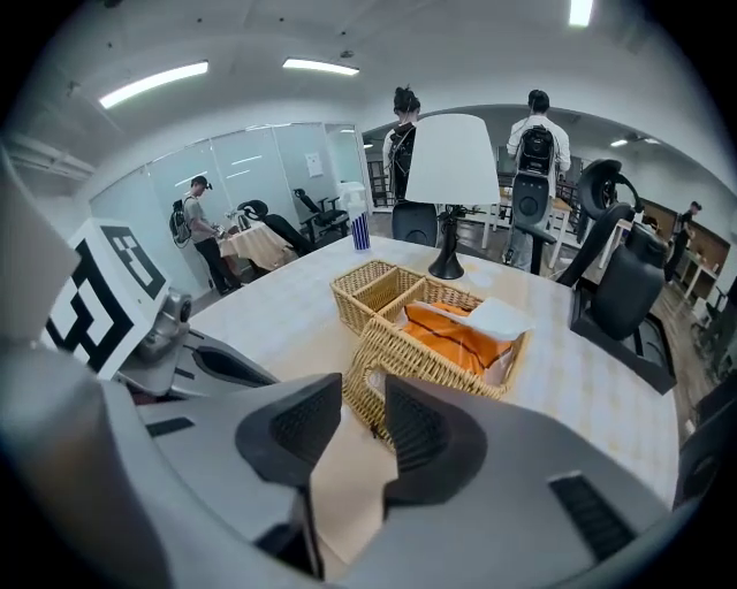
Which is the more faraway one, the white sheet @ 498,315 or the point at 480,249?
the point at 480,249
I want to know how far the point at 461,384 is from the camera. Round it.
14 centimetres
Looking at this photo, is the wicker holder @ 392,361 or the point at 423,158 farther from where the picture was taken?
the point at 423,158
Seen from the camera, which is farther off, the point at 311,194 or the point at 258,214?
the point at 311,194
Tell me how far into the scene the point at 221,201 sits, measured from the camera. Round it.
217 centimetres
